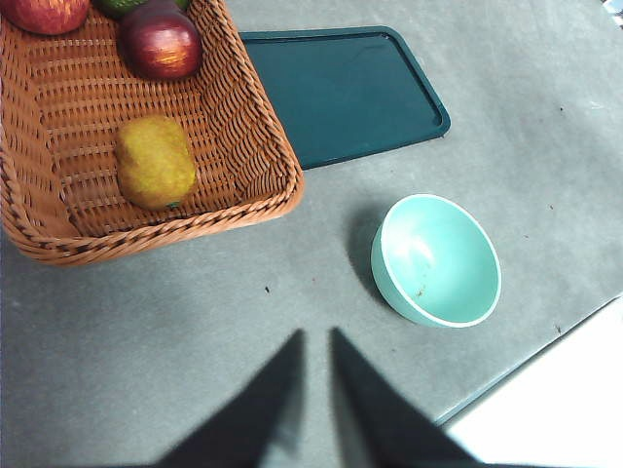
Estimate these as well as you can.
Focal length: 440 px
Operator: Is the apple @ [159, 43] left or right of the gripper, and by how much?
Robot: Approximately 12.6 centimetres left.
Operator: fingertips—the bowl @ [435, 263] distance?
Robot: The fingertips are 34.0 centimetres from the bowl @ [435, 263].
Operator: How far ahead of your fingertips is the apple @ [159, 43], counting only the way the gripper faces?
Robot: Something like 27.3 centimetres.
